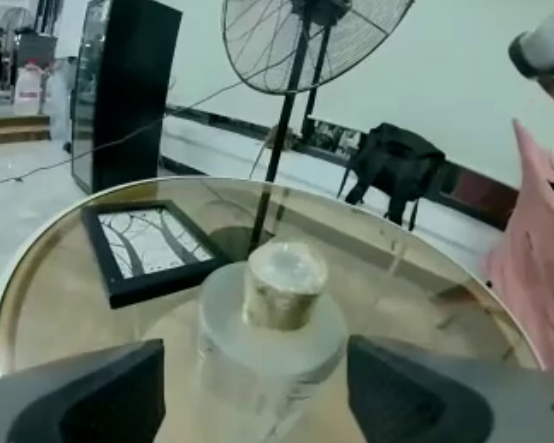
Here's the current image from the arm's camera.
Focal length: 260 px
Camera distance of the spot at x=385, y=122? 1.38 meters
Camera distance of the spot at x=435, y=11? 1.05 meters
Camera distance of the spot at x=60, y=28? 2.54 meters
